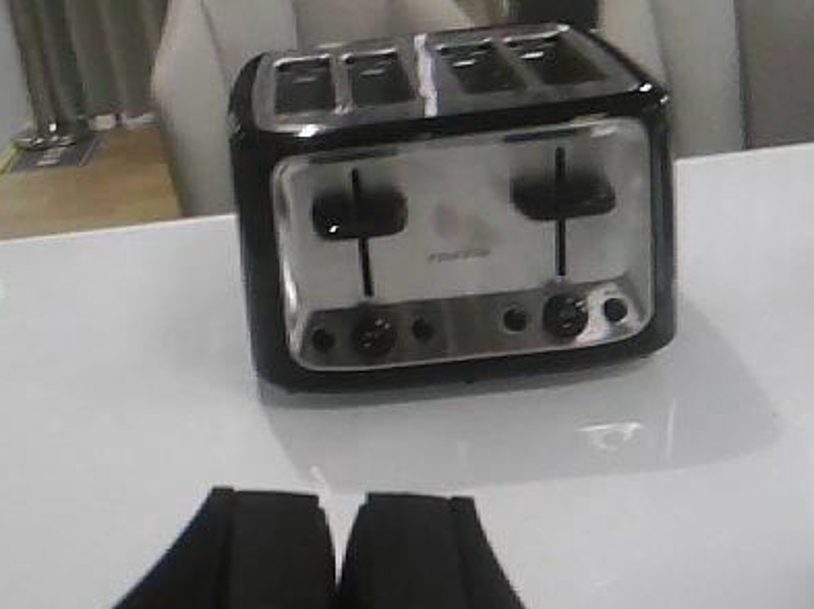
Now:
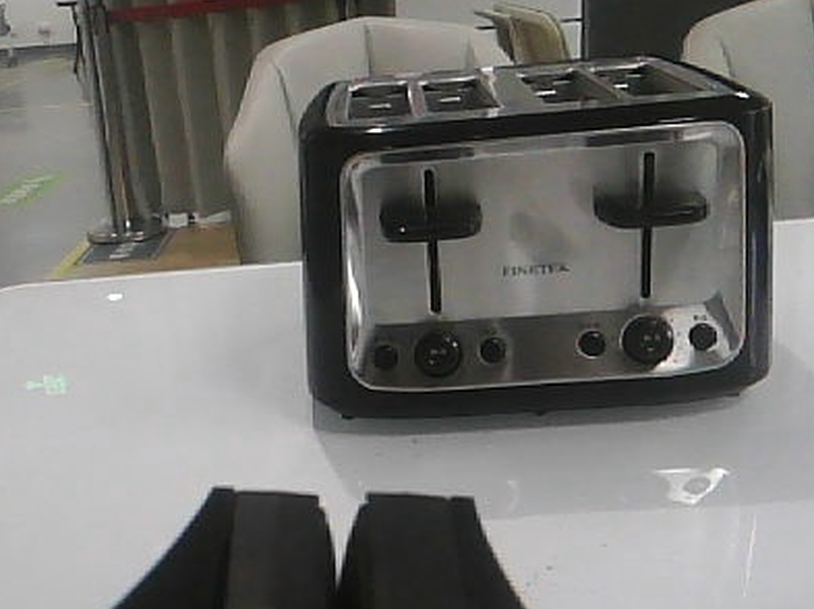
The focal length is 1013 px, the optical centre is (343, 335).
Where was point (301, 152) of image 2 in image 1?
[235, 152]
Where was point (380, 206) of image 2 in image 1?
[310, 203]
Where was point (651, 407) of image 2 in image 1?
[570, 373]
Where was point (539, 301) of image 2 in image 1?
[464, 283]
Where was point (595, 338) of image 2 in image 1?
[517, 315]
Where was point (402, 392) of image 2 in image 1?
[341, 371]
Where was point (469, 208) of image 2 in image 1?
[395, 202]
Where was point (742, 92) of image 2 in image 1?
[645, 83]
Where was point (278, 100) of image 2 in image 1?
[202, 31]
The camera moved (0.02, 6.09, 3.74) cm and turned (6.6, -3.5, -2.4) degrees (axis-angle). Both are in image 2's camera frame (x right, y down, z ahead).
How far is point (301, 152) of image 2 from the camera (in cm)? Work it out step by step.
Same point in image 1: (235, 152)
Lens distortion: small
Corrected for the turn = (235, 152) rotated by (-6.6, 3.5, 2.4) degrees = (304, 268)
Shift in y = 268 - 152 = 116 px
Pixels from centre = 268 - 335 = -67 px
Depth = (focal length * move down - pixels from centre * move ahead) / shift = (1013 * 6.09 - (-67) * 3.74) / 116 = (6169.17 - (-250.58)) / 116 = 6419.75 / 116 = 55.3 cm
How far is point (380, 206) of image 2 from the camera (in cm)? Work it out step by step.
Same point in image 1: (310, 203)
Lens distortion: small
Corrected for the turn = (310, 203) rotated by (-6.6, 3.5, 2.4) degrees = (375, 320)
Shift in y = 320 - 206 = 114 px
Pixels from centre = 320 - 335 = -15 px
Depth = (focal length * move down - pixels from centre * move ahead) / shift = (1013 * 6.09 - (-15) * 3.74) / 114 = (6169.17 - (-56.1)) / 114 = 6225.27 / 114 = 54.6 cm
